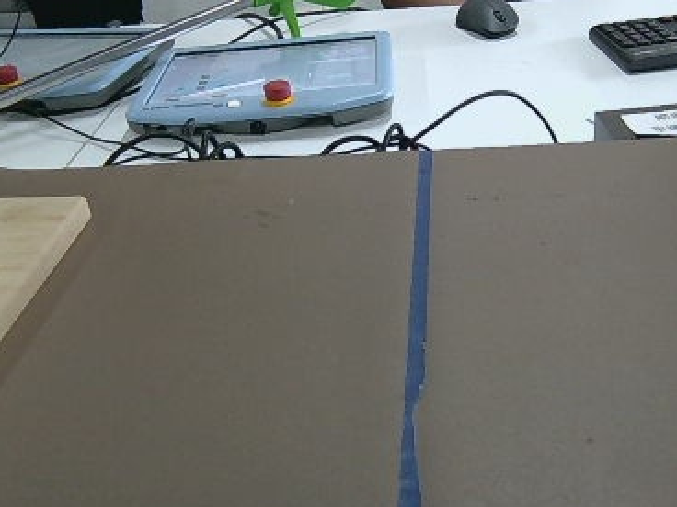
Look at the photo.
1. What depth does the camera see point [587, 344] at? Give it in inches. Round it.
approx. 17 in
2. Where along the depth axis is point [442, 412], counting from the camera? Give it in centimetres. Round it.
approx. 41 cm
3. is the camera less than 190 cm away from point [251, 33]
yes
